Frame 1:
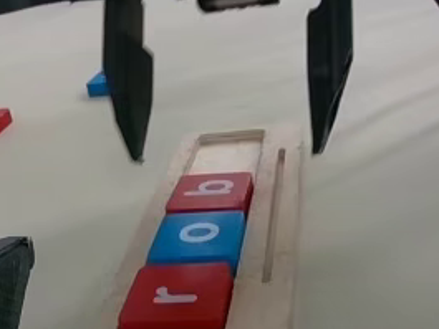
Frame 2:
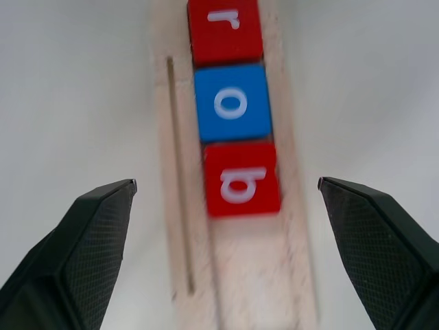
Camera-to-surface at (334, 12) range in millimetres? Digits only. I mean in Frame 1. 234
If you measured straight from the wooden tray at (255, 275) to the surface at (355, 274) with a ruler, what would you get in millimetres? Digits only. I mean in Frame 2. 55
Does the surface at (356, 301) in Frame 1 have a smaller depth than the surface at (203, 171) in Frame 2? nope
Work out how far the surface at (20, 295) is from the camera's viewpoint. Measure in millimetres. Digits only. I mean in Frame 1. 99
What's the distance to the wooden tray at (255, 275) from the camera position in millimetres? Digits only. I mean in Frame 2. 126
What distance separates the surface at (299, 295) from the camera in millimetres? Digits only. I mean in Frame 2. 126
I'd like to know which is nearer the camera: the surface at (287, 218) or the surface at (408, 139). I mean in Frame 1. surface at (287, 218)
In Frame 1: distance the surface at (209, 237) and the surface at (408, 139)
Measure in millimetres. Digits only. 141
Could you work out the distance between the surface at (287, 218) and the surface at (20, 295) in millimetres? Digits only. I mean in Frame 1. 175
